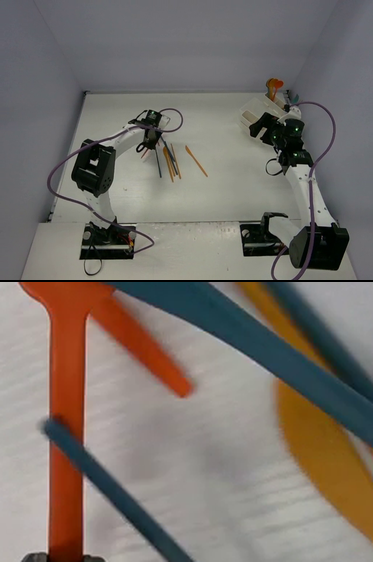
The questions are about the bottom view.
(1) In this picture, how far from the camera is the point at (240, 532)?
A. 13.7 inches B. 6.7 inches C. 3.2 inches
Solution: B
(2) In this picture, how far from the camera is the yellow-orange knife @ (347, 480)?
A. 6.3 inches B. 12.0 inches
Solution: A
(3) In this picture, how far from the camera is the slender dark blue handle @ (159, 537)?
A. 9.6 inches B. 6.6 inches
Solution: B
(4) In this picture, how far from the camera is the point at (180, 426)?
A. 23.4 inches B. 12.2 inches C. 3.3 inches D. 6.3 inches
Solution: D
(5) In this picture, how far from the camera is the orange fork @ (67, 417)?
A. 8.6 inches B. 4.8 inches
Solution: B
(6) In this picture, how far from the camera is the point at (160, 306)?
A. 4.7 inches B. 9.5 inches
Solution: A
(7) Check which of the point at (287, 360) and the point at (134, 360) is farther from the camera.
A. the point at (287, 360) B. the point at (134, 360)
Solution: B
